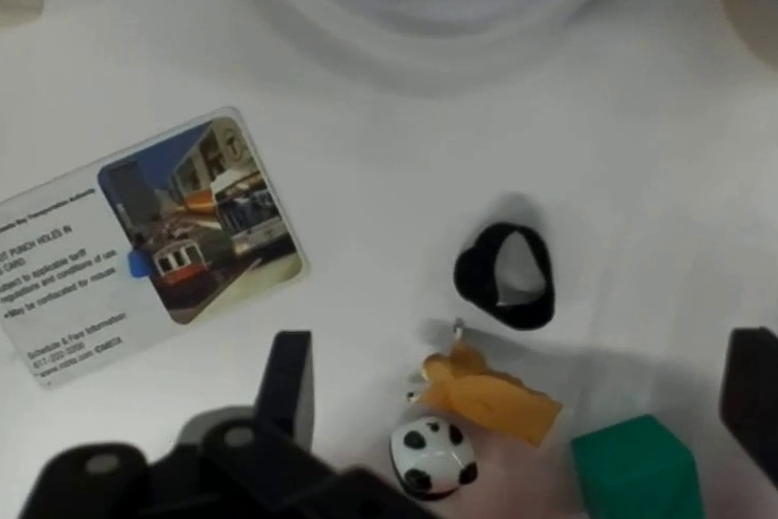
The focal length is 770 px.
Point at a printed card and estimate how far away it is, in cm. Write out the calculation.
Position in the image: (57, 291)
Endpoints: (92, 163), (168, 337)
Apparent size = √((168 - 92)² + (337 - 163)²) = 190 px
Physical size ≈ 5.4 cm
Distance = focal length × physical size / apparent size = 770 × 5.4 / 190 = 21.9 cm
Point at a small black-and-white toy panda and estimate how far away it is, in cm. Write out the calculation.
Position in the image: (434, 457)
Endpoints: (419, 417), (446, 496)
Apparent size = √((446 - 419)² + (496 - 417)²) = 83 px
Physical size ≈ 2.4 cm
Distance = focal length × physical size / apparent size = 770 × 2.4 / 83 = 22.3 cm
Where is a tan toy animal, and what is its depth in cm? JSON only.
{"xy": [492, 396], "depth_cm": 22.8}
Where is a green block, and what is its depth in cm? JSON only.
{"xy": [639, 471], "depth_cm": 23.0}
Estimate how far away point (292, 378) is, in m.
0.135
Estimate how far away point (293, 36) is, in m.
0.207
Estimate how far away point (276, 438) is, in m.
0.116
